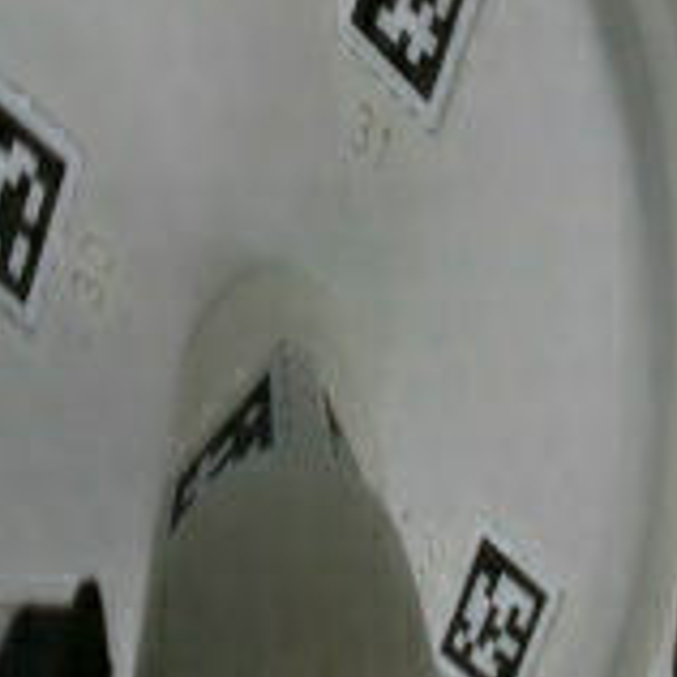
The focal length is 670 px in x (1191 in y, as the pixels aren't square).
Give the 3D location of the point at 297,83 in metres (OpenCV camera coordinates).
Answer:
(-0.008, -0.029, 0.136)

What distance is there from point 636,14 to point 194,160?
0.09 m

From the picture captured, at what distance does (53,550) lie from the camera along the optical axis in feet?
0.49

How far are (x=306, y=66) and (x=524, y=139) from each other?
47 millimetres

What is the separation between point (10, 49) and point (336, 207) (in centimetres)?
6.5

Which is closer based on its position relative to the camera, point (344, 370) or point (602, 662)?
point (344, 370)

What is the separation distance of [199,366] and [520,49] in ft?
0.25

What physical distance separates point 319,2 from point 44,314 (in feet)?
0.22

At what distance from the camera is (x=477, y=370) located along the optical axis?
0.15 metres

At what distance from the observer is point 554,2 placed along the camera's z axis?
0.14m

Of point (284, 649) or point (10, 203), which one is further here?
point (10, 203)

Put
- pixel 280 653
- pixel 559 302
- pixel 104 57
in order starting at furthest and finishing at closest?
1. pixel 559 302
2. pixel 104 57
3. pixel 280 653

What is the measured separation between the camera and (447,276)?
147mm

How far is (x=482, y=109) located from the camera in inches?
5.55

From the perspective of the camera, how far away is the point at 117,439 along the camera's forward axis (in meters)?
0.15

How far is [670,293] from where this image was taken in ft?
0.49

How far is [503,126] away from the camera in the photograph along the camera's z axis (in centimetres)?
14.2

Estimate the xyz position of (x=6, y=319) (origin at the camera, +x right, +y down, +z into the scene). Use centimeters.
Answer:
(-6.7, -0.2, 13.8)

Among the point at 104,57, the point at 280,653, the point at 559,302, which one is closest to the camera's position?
the point at 280,653

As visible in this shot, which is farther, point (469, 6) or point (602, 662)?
point (602, 662)

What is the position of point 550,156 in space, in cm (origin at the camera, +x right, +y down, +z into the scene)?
(4.6, -2.2, 14.5)

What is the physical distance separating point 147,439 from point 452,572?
7.2cm

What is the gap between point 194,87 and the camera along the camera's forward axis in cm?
13.4
